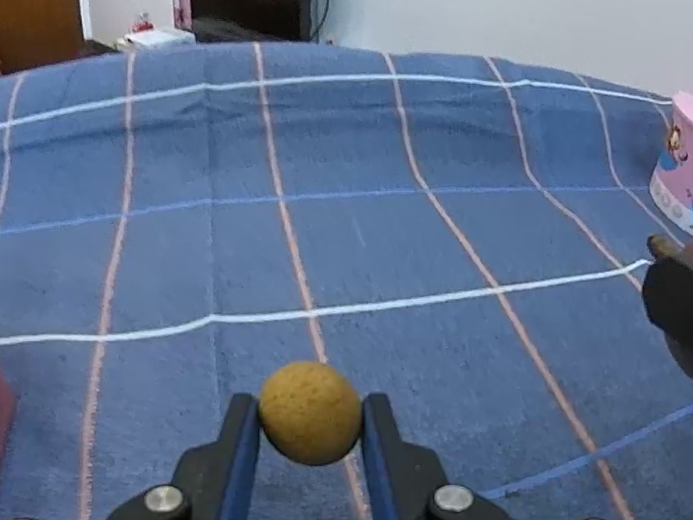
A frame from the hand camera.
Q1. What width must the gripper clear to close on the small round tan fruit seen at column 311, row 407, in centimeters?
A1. The small round tan fruit seen at column 311, row 407: about 2.4cm.

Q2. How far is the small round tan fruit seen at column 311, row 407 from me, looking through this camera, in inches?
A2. That's 4.2in.

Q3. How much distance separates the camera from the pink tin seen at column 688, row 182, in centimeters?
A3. The pink tin seen at column 688, row 182 sits about 25.6cm away.

